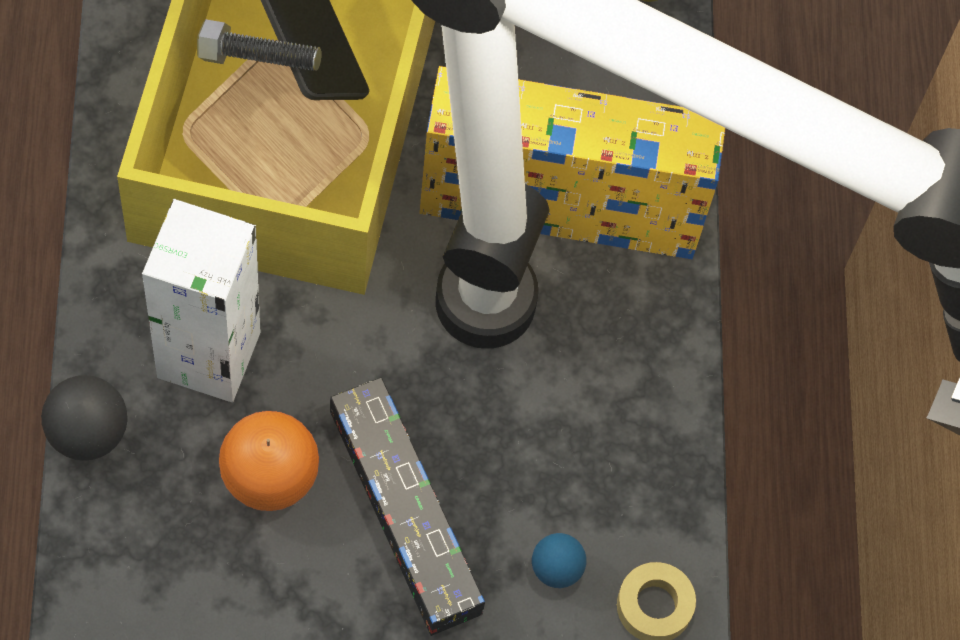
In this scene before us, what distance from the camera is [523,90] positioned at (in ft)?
6.63

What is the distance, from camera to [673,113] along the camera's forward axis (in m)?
2.02

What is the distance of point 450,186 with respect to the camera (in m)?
2.08

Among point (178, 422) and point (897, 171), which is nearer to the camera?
point (897, 171)

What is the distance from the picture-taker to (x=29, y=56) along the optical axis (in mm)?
2926

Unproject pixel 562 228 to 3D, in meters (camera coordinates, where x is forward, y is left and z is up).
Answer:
(2.121, -0.068, 0.075)

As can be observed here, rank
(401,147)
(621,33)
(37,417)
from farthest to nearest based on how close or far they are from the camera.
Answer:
1. (37,417)
2. (401,147)
3. (621,33)

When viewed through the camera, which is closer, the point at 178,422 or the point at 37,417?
the point at 178,422

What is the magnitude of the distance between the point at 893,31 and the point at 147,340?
1.25 m

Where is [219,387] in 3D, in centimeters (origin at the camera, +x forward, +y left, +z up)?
(203.9, 20.7, -5.4)

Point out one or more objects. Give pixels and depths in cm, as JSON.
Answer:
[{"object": "ball", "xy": [84, 417], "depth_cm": 198.1}, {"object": "box", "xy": [406, 506], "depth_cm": 199.9}]

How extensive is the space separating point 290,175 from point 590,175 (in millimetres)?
260

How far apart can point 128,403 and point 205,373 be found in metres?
0.08

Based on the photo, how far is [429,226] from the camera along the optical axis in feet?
7.00

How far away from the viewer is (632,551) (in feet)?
6.67

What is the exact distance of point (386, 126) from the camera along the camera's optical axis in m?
2.03

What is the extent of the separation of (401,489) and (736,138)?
1.06 m

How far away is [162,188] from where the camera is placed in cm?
200.4
